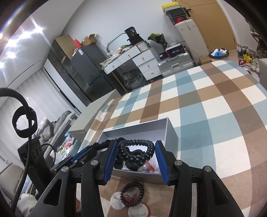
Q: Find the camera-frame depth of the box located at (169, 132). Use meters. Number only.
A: 0.157
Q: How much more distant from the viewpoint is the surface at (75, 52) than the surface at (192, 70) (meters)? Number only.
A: 1.270
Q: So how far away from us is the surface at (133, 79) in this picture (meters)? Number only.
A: 1.956
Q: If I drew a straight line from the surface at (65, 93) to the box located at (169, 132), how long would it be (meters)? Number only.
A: 3.429
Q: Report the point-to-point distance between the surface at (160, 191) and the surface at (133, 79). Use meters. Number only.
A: 2.008
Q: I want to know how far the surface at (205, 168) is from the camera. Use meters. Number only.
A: 0.062
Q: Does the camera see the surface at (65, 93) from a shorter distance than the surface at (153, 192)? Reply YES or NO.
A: NO
